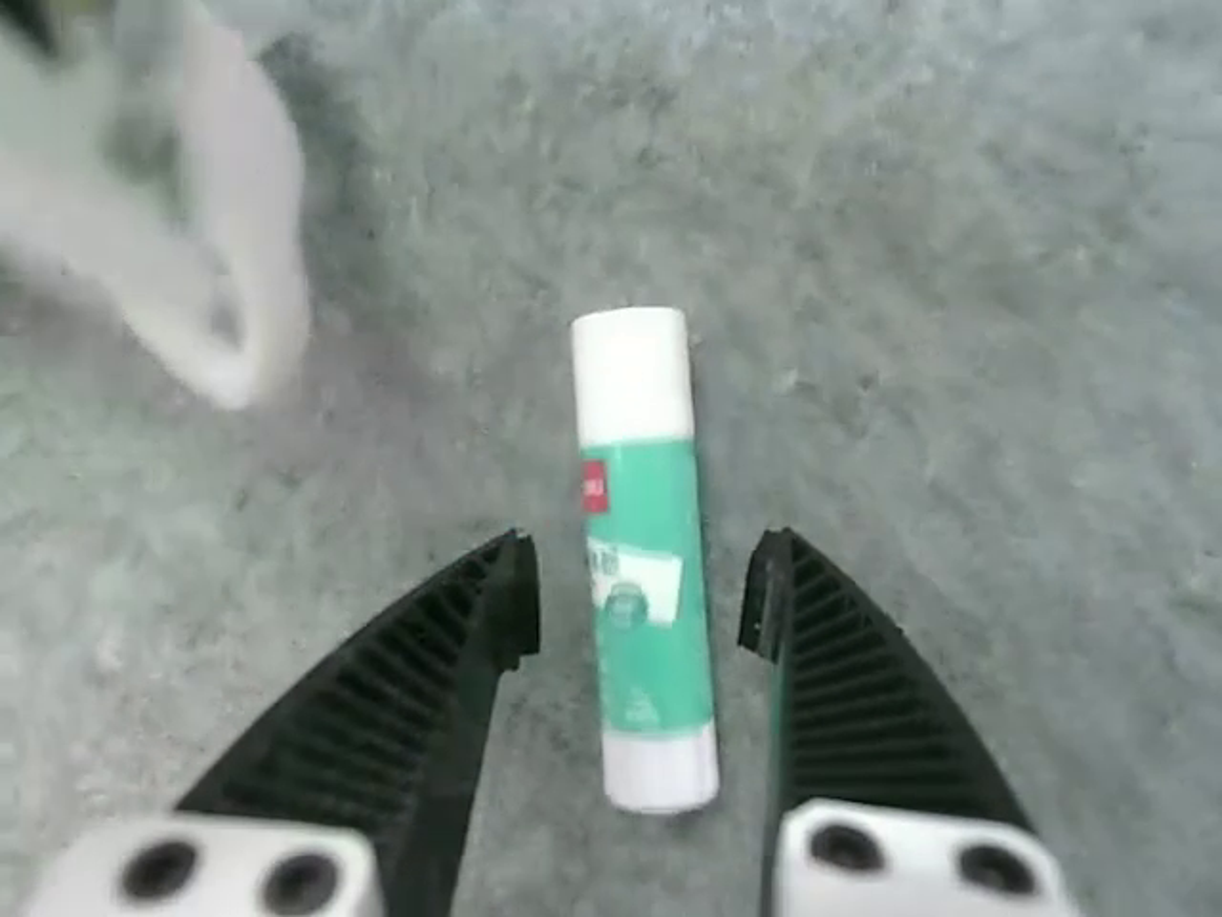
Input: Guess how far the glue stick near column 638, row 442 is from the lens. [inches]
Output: 5.7 in or so.
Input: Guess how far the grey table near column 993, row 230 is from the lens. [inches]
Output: 5.8 in or so.
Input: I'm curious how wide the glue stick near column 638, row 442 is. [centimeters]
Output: Something like 2.0 cm.
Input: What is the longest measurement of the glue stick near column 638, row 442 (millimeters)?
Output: Somewhere around 85 mm.
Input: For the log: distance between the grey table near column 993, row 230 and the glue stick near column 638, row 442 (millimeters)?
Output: Roughly 70 mm.
